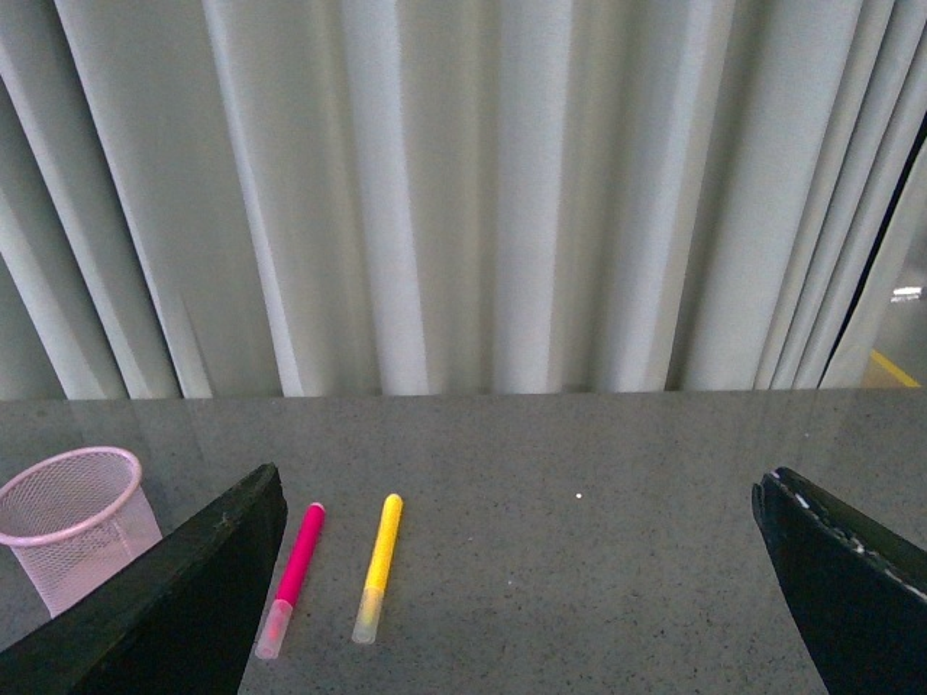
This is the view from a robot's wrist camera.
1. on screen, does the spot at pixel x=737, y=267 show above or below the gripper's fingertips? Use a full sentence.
The spot at pixel x=737, y=267 appears above the gripper's fingertips in the camera image.
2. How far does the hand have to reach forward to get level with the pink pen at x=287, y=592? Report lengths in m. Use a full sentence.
The along-axis distance from the fingertips to the pink pen at x=287, y=592 works out to 0.197 m.
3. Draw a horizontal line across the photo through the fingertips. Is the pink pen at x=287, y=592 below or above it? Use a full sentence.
In the photo, the pink pen at x=287, y=592 is below the fingertips.
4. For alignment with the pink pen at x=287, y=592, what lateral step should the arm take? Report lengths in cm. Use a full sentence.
The off-center distance of the pink pen at x=287, y=592 from the gripper centerline is 13.7 cm left.
